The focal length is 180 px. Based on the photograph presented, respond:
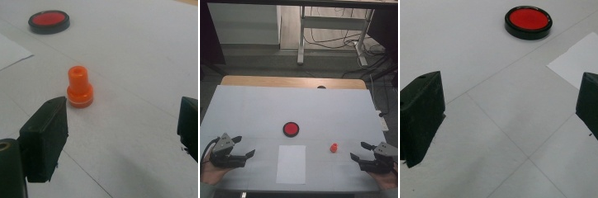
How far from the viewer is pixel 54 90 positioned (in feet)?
0.668

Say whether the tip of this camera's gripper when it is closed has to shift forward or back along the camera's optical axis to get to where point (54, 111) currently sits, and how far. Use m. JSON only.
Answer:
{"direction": "back", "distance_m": 0.029}

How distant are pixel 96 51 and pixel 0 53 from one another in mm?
139

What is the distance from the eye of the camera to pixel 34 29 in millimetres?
295

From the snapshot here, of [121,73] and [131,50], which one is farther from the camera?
[131,50]

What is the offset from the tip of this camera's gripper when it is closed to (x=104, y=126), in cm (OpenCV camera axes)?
(-0.9, 1.9, 5.5)

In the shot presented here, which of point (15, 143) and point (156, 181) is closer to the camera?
point (15, 143)

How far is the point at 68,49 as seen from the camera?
10.37 inches

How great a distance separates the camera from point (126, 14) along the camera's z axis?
0.343 meters

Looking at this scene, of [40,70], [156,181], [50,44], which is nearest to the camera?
[156,181]

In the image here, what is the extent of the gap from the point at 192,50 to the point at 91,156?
0.675 feet

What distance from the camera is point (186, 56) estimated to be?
0.238 m

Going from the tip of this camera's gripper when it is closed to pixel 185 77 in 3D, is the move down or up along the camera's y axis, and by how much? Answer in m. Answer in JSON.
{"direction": "up", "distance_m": 0.031}

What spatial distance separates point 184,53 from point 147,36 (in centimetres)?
6.6

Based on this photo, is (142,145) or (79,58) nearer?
(142,145)

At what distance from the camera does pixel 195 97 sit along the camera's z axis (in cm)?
18.6

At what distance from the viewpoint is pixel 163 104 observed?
0.182m

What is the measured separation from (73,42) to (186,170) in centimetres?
22.6

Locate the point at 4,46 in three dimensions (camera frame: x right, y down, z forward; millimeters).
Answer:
(-142, -79, 275)

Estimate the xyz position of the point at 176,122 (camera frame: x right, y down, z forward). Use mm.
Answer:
(73, 22, 165)

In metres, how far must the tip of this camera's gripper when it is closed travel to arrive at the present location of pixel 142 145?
0.057

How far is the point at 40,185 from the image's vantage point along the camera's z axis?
133 mm

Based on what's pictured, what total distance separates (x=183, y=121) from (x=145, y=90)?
0.109m

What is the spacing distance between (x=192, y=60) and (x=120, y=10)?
0.652 feet

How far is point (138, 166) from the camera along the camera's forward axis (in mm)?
140

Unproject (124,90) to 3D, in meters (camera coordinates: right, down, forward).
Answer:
(0.029, -0.010, 0.198)

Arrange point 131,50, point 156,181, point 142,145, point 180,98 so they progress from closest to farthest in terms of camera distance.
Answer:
point 156,181
point 142,145
point 180,98
point 131,50
